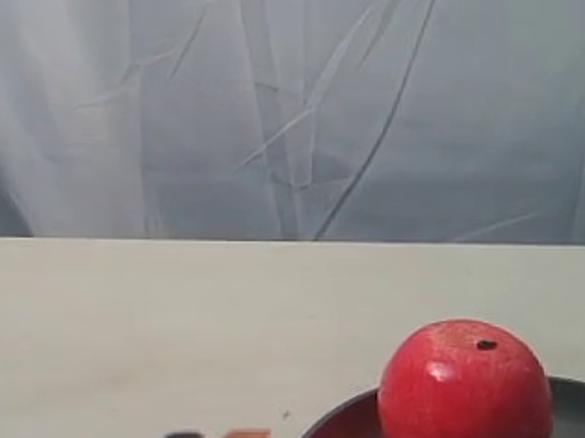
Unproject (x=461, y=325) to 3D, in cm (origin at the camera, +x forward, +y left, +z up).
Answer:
(45.5, -8.2, -5.2)

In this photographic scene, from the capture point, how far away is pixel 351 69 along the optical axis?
0.82 metres

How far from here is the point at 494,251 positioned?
74.1 cm

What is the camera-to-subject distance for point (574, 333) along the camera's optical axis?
62.0cm

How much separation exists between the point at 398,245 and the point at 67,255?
10.23 inches

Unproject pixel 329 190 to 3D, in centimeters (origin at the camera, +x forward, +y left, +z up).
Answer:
(85.6, -3.4, 2.7)

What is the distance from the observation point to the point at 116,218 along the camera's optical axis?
0.85m

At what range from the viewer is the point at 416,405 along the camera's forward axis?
43.1 centimetres

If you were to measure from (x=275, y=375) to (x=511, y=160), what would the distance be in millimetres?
406

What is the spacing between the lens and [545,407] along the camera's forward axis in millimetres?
435

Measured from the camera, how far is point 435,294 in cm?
65.9

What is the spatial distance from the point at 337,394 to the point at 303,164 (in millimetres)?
351

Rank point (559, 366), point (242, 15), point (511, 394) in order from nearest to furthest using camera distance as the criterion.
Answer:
point (511, 394)
point (559, 366)
point (242, 15)

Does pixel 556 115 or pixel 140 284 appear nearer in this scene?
pixel 140 284

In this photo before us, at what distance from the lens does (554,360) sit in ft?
1.92

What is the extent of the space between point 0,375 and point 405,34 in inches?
18.35

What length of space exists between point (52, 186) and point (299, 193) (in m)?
0.23

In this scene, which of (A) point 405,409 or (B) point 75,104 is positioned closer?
(A) point 405,409

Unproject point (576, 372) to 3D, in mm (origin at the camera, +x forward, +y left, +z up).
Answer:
(573, -171, -93)

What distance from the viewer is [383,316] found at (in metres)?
0.62

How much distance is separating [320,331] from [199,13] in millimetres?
328

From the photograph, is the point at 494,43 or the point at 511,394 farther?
the point at 494,43

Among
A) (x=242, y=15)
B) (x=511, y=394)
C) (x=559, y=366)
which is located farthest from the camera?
(x=242, y=15)
